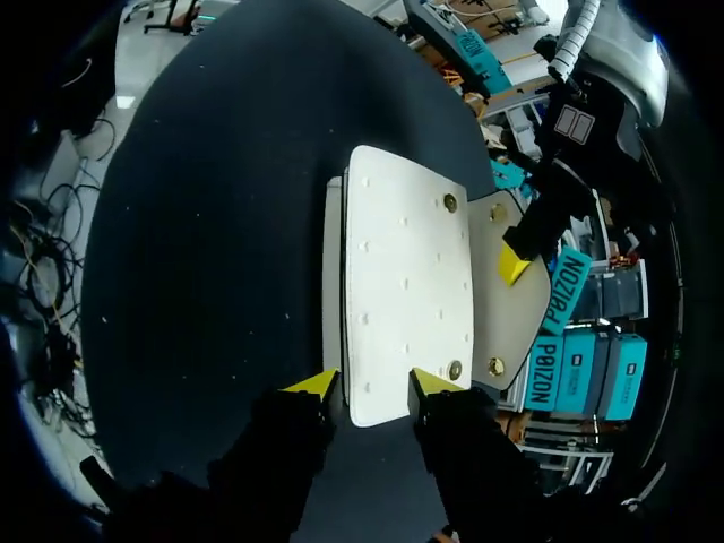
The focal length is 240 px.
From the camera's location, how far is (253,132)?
15.1 centimetres

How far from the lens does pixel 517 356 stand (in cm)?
17.6

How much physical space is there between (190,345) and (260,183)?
12.7cm

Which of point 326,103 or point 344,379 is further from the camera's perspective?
point 326,103

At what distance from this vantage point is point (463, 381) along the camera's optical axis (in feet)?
0.64

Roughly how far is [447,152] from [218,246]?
401 mm

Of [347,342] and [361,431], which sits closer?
[347,342]

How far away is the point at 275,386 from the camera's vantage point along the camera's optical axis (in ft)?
0.51

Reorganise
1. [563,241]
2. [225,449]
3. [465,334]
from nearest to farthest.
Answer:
[225,449] → [465,334] → [563,241]

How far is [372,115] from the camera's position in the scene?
24.9 cm

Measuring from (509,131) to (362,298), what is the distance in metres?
3.67

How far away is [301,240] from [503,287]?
17.8 cm

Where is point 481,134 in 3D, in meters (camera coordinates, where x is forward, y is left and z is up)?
(0.582, -0.327, 0.451)

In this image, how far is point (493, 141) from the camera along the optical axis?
7.002 ft

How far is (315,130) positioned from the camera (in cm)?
19.2

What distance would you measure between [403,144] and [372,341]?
26.4cm

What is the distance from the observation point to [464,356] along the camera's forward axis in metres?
0.20

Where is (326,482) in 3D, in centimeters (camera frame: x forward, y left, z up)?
(16.8, 4.7, -19.7)

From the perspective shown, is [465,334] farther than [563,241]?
No

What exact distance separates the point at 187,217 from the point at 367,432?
0.25 metres

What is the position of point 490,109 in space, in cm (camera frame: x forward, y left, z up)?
(248.5, -166.1, 246.7)

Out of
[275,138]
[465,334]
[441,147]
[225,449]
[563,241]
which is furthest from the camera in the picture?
[563,241]

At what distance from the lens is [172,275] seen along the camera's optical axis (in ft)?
0.37
